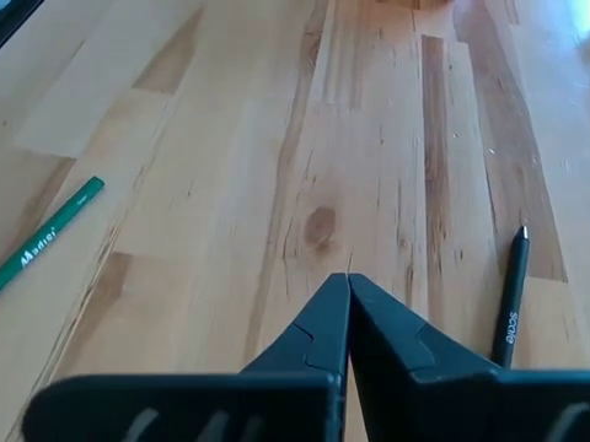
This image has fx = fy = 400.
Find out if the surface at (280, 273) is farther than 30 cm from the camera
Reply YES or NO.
NO
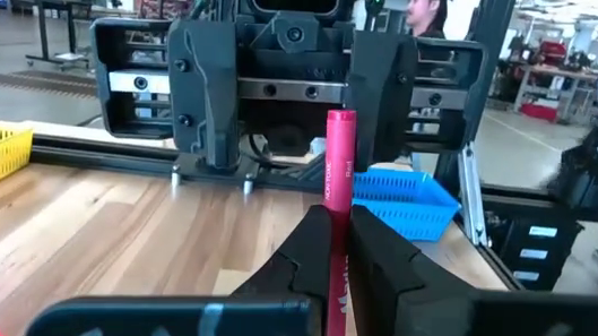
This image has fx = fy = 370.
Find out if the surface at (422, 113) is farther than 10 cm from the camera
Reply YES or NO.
YES
